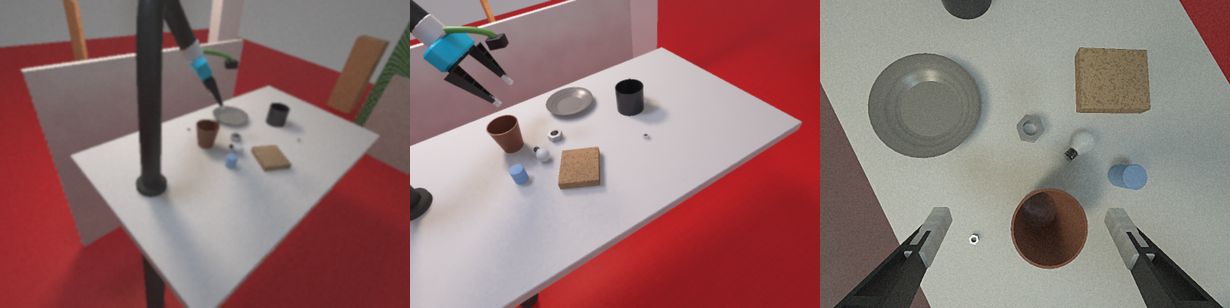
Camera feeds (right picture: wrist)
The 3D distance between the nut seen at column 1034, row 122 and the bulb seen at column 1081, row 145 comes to 3 in.
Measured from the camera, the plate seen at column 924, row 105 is 10 in away.
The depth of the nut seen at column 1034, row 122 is 10 in.
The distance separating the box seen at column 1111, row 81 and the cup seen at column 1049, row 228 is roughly 10 in.
